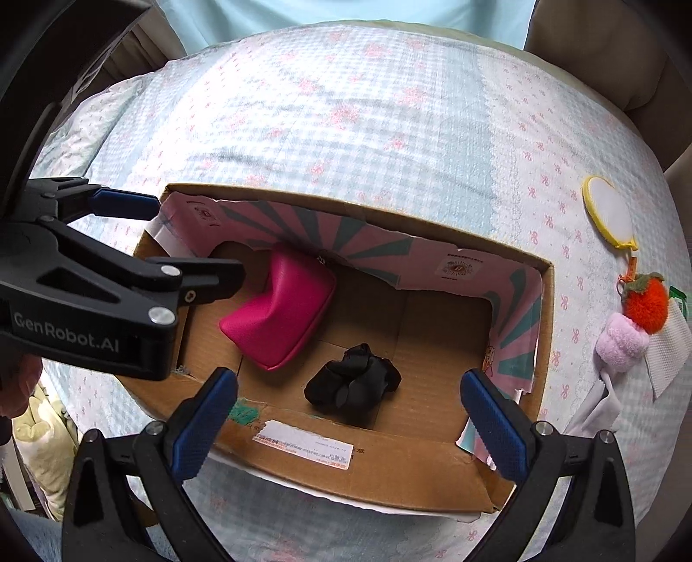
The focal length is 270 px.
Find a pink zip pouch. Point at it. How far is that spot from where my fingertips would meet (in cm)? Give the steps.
Where the fingertips would meet: pixel (349, 368), depth ≈ 12.9 cm
Pink zip pouch: pixel (272, 327), depth ≈ 19.6 cm
Ahead = object depth - fingertip depth = 19.6 - 12.9 = 6.7 cm
Right of the fingertips ≈ -5.8 cm
Down from the fingertips ≈ -1.3 cm
Distance = √(ahead² + right² + down²) = √(6.7² + (-5.8)² + (-1.3)²) = 9.0 cm
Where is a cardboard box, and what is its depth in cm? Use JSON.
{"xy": [405, 463], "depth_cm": 15.5}
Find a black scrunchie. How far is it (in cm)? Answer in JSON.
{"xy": [354, 383], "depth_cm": 18.9}
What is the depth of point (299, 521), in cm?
19.3
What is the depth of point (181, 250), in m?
0.215
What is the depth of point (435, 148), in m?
0.266
